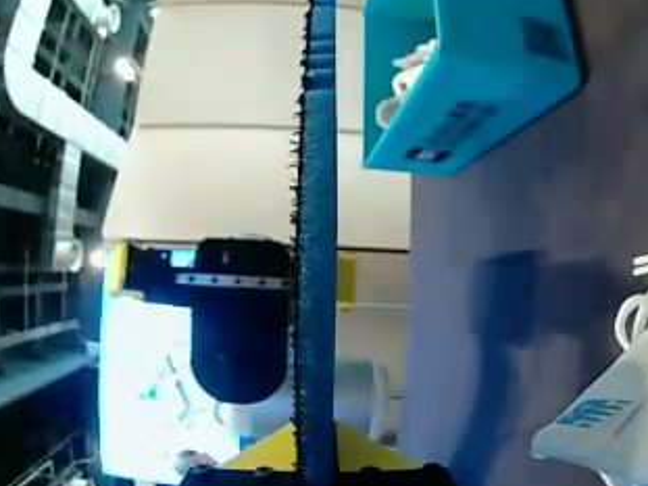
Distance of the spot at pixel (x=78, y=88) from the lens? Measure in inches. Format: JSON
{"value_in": 210}

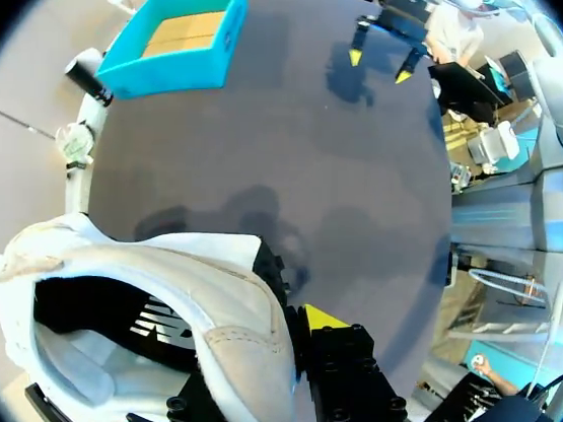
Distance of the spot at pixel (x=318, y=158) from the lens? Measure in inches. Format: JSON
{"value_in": 17}

